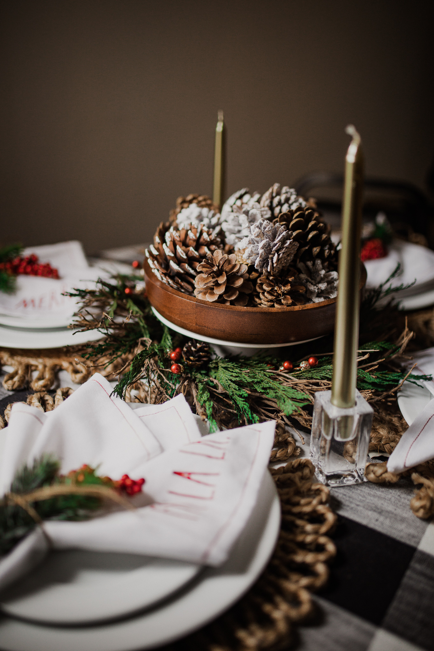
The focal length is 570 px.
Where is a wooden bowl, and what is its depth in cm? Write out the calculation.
Pixel: (243, 317)
Endpoints: (149, 301), (333, 327)
Size in pixels = sqrt((333 - 149)^2 + (327 - 301)^2) = 186 px
Actual size ≈ 20.9 cm
Distance from the camera = focal length * actual size / size in pixels = 570 * 20.9 / 186 = 64.0 cm
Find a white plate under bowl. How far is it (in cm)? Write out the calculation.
Pixel: (224, 344)
Endpoints: (153, 313), (320, 338)
Size in pixels = sqrt((320 - 153)^2 + (338 - 313)^2) = 169 px
Actual size ≈ 20.3 cm
Distance from the camera = focal length * actual size / size in pixels = 570 * 20.3 / 169 = 68.5 cm
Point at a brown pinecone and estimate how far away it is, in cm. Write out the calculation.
Pixel: (181, 254)
Endpoints: (156, 275), (218, 228)
Size in pixels = sqrt((218 - 156)^2 + (275 - 228)^2) = 78 px
Actual size ≈ 9.4 cm
Distance from the camera = focal length * actual size / size in pixels = 570 * 9.4 / 78 = 68.7 cm
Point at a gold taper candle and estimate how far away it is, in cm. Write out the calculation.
Pixel: (348, 278)
Endpoints: (343, 407), (354, 128)
Size in pixels = sqrt((354 - 343)^2 + (407 - 128)^2) = 279 px
Actual size ≈ 24.2 cm
Distance from the camera = focal length * actual size / size in pixels = 570 * 24.2 / 279 = 49.4 cm
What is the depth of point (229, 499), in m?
0.479
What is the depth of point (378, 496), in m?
0.560
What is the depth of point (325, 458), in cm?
56.3
